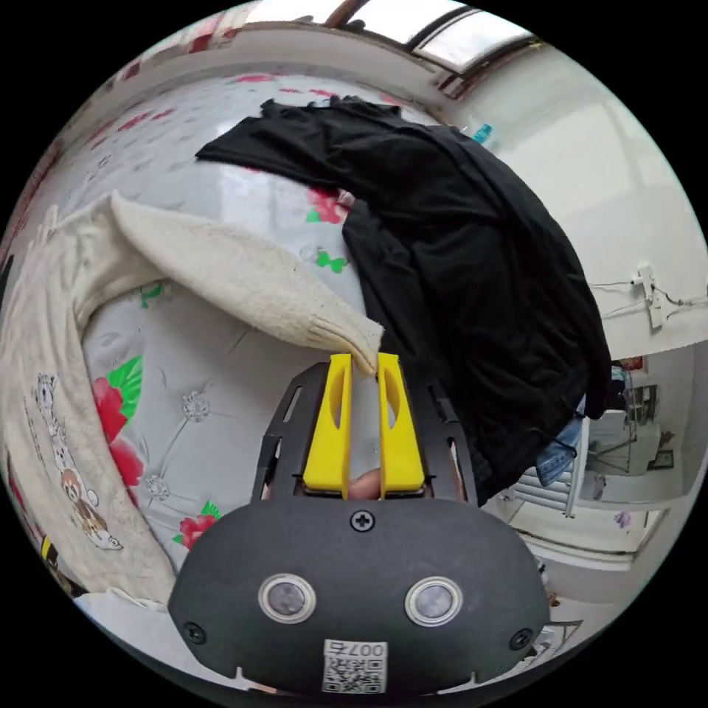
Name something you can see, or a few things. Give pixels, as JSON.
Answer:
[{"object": "black garment", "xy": [472, 280]}]

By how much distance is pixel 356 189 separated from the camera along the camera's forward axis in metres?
0.35

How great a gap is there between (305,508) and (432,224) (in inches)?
17.06

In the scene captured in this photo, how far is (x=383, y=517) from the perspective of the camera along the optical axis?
44mm

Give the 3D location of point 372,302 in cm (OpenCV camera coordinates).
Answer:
(3.5, -9.4, 33.0)

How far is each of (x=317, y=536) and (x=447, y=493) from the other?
1.60 inches

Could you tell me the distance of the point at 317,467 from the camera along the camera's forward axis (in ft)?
0.21

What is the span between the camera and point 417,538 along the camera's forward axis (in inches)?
1.53

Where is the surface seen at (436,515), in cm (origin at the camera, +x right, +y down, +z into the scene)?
(2.2, 4.1, 4.3)

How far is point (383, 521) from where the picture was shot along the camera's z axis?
0.142 feet

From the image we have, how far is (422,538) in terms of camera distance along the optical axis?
0.127ft

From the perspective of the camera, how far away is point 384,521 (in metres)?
0.04

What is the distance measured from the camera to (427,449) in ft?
0.22

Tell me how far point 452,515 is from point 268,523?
0.05m
